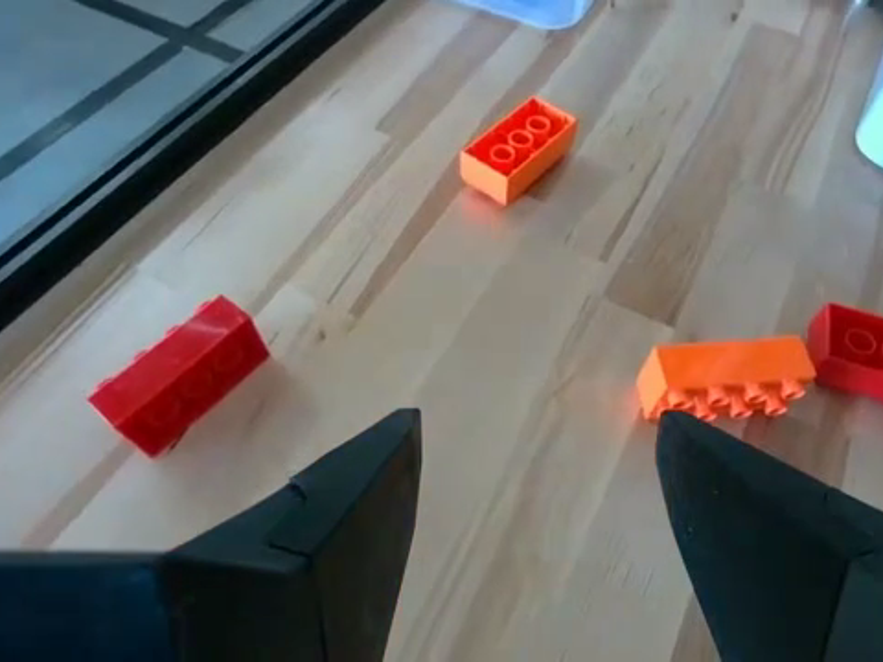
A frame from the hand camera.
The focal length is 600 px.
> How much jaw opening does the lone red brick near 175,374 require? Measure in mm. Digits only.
33
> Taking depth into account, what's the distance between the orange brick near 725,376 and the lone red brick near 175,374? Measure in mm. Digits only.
216
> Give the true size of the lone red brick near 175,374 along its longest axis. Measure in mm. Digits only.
63
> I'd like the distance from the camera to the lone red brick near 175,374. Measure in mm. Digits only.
229
